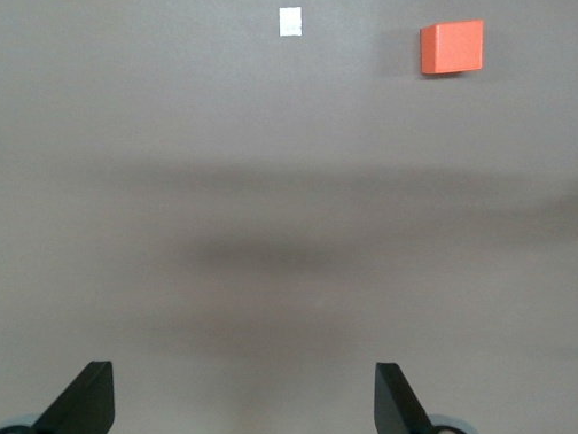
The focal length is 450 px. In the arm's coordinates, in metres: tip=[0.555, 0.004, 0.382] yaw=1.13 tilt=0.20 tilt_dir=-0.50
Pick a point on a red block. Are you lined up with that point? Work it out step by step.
Red block: pixel (451, 45)
Spot straight below the gripper: (267, 164)
Offset right in the picture ≈ 0.195 m
Offset up in the picture ≈ 0.130 m
Picture right, in the arm's axes = (cos(yaw), sin(yaw)) = (cos(1.13), sin(1.13)) = (0.427, 0.904)
Picture up, in the arm's axes = (-sin(yaw), cos(yaw)) = (-0.904, 0.427)
Move = offset right · picture right + offset up · picture up = 0.195 · (0.427, 0.904) + 0.130 · (-0.904, 0.427) = (-0.034, 0.232) m
New position = tip + move = (0.555, 0.004) + (-0.034, 0.232) = (0.521, 0.236) m
Distance to move = √((-0.034)² + 0.232²) = 0.234 m
Lined up (within 0.02 m)? 0.234 ≥ 0.02, so no
